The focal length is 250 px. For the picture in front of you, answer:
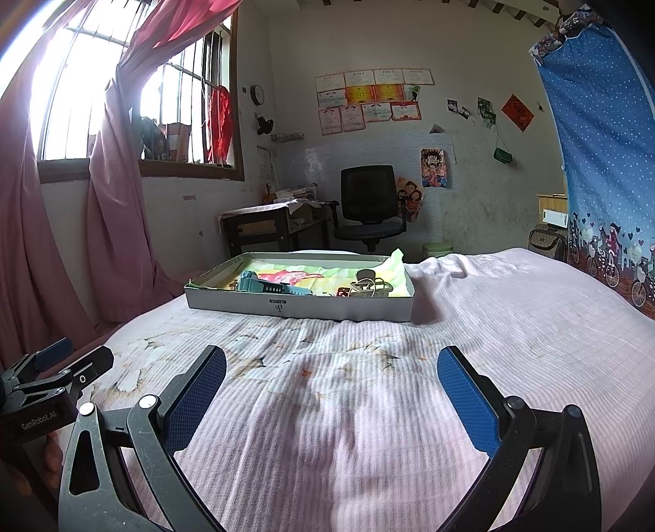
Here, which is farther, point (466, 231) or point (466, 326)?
point (466, 231)

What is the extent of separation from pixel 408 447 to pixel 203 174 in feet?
4.51

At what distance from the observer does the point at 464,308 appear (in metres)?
0.34

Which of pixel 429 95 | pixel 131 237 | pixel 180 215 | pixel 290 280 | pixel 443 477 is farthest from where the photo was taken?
pixel 429 95

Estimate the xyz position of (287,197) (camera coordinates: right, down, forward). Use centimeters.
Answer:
(-31.3, -58.1, 178.8)

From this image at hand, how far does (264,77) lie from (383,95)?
3.760 ft

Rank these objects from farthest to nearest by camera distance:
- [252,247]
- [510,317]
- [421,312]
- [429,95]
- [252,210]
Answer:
[429,95] → [252,247] → [252,210] → [421,312] → [510,317]

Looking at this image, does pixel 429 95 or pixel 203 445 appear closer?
pixel 203 445

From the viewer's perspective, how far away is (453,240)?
2144mm

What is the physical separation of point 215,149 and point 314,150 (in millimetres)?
1089

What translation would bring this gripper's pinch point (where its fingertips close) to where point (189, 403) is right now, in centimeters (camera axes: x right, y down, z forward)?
(-5.0, 0.8, -6.0)

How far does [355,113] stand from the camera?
199.3 cm

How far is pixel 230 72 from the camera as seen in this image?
125.3 centimetres

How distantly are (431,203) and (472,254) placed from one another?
0.64 m

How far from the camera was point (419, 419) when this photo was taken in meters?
0.15

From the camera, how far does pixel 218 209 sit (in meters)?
1.26

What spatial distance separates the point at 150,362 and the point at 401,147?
92.92 inches

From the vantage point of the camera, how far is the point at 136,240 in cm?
61.1

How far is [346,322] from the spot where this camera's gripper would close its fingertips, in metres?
0.19

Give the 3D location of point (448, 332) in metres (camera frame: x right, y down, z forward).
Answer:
(0.148, 0.071, 0.284)

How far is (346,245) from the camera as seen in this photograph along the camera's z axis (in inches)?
91.51

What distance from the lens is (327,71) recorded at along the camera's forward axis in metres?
1.89

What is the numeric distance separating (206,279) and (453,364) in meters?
0.43

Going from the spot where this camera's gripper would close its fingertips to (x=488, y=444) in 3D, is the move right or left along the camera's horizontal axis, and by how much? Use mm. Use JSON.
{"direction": "right", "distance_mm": 48}

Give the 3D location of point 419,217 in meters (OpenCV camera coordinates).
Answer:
(0.826, -0.537, 2.156)

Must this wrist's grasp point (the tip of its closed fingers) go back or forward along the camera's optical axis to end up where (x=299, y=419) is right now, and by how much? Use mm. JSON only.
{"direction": "forward", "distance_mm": 24}

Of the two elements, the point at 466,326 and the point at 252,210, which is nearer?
the point at 466,326
